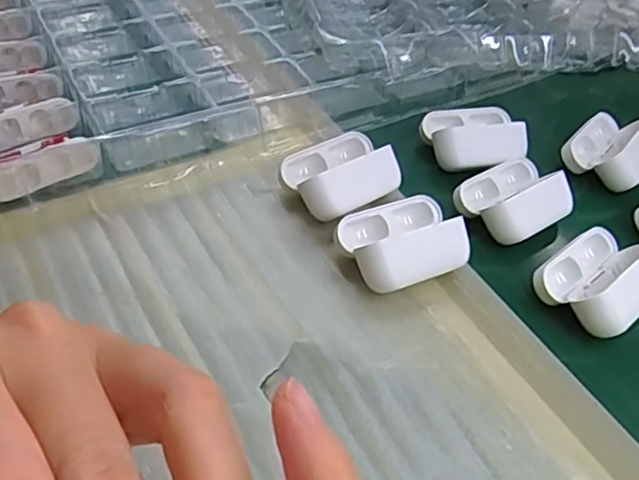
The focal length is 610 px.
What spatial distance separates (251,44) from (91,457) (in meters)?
0.40

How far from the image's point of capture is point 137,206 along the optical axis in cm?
35.5

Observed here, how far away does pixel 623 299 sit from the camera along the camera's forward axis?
1.049ft

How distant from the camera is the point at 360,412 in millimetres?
277

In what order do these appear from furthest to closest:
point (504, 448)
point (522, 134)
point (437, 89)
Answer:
point (437, 89), point (522, 134), point (504, 448)

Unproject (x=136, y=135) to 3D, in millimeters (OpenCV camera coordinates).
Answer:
(-115, -65, 384)

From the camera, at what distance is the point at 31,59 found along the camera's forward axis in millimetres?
442

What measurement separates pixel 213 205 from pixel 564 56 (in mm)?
262

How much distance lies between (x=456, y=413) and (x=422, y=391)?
18mm

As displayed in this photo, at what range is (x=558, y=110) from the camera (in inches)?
22.15

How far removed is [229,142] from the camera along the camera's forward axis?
0.40 m

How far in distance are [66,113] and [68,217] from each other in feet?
0.25

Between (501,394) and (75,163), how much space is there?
0.872 feet

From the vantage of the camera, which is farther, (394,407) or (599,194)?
(599,194)

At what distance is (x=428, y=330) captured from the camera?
0.31m

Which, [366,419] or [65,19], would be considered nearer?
[366,419]

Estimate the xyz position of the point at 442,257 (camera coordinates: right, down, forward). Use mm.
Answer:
(65, 9, 324)

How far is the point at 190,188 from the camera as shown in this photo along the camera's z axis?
369 millimetres

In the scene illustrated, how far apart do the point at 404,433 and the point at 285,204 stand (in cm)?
15.9

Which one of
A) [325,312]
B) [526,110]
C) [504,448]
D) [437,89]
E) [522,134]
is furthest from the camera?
[526,110]

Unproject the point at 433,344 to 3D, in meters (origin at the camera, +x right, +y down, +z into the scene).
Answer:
(0.057, 0.052, 0.306)

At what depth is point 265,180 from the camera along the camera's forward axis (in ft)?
1.25

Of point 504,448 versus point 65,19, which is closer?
point 504,448
